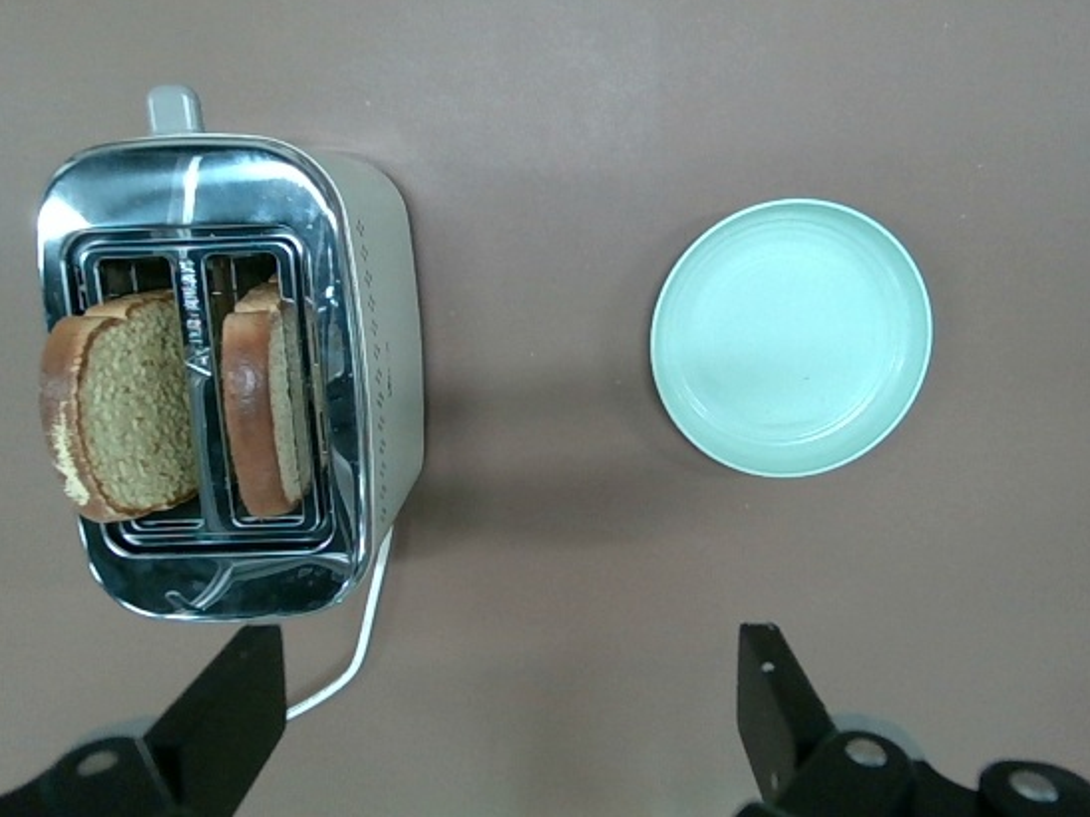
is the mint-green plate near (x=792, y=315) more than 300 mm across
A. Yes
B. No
B.
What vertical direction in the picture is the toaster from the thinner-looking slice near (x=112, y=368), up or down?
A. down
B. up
B.
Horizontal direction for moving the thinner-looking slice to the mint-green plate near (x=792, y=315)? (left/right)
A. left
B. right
B.
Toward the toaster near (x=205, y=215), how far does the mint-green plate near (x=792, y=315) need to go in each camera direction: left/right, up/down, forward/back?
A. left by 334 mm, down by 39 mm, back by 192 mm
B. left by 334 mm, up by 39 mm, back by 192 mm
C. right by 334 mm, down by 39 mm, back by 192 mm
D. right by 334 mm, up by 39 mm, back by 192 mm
B.
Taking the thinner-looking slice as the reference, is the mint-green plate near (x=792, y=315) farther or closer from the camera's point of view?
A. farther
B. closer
A.
